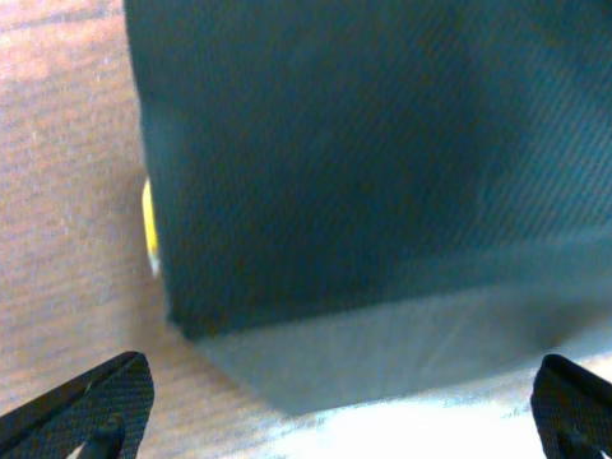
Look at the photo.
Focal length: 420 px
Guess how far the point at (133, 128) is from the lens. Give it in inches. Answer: 5.5 inches
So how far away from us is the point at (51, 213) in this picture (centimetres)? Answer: 13.7 centimetres
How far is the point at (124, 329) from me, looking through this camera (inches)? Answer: 5.2 inches
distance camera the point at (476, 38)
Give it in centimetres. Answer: 5.1 centimetres
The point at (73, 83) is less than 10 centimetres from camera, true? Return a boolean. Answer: False
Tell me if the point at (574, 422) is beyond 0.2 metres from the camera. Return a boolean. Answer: False
